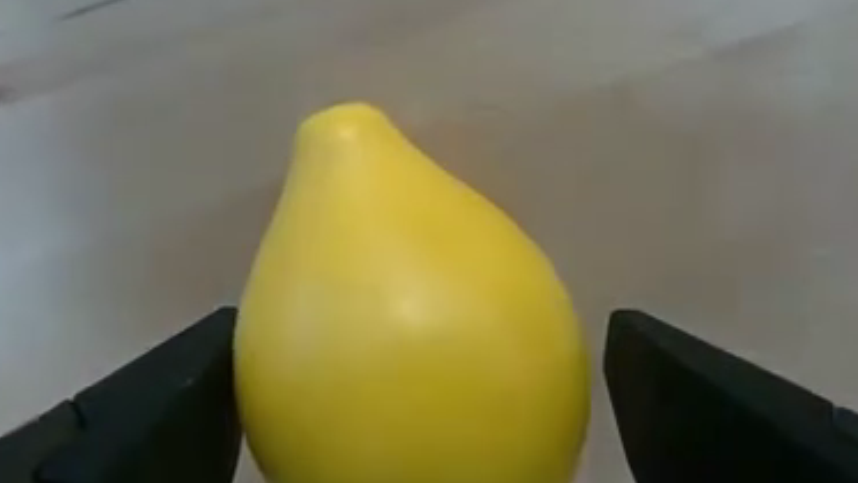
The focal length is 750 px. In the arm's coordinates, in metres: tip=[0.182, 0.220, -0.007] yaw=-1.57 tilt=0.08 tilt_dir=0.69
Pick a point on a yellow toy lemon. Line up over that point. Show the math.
Yellow toy lemon: at (412, 376)
Where the gripper would land: (445, 348)
Gap right in the image ≈ -0.005 m
Gap up in the image ≈ 0.009 m, after correcting for the viewing angle (in raw pixels, the point is below the landing spot)
Image right, in the arm's axes = (cos(yaw), sin(yaw)) = (cos(-1.57), sin(-1.57)) = (0.001, -1.000)
Image up, in the arm's axes = (-sin(yaw), cos(yaw)) = (1.000, 0.001)
Move = gap right · image right + gap up · image up = -0.005 · (0.001, -1.000) + 0.009 · (1.000, 0.001) = (0.009, 0.005) m
Target = tip + move = (0.182, 0.220) + (0.009, 0.005) = (0.191, 0.225) m
Distance to move = √(0.009² + 0.005²) = 0.010 m
Already lined up (within 0.02 m)? 0.010 < 0.02, so yes
